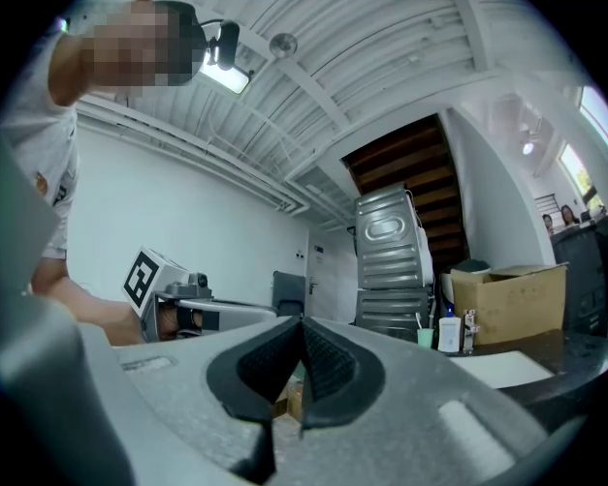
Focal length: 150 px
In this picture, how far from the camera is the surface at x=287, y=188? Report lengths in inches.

The surface at x=287, y=188 sits about 93 in away.

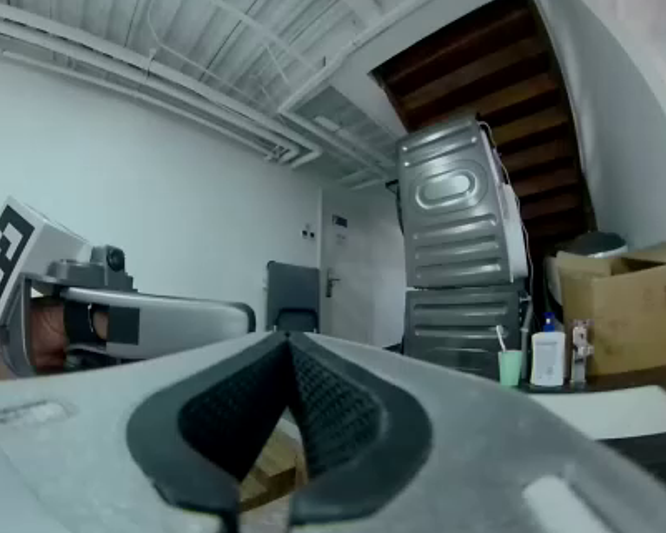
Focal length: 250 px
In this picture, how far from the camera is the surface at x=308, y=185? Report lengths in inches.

The surface at x=308, y=185 sits about 116 in away.

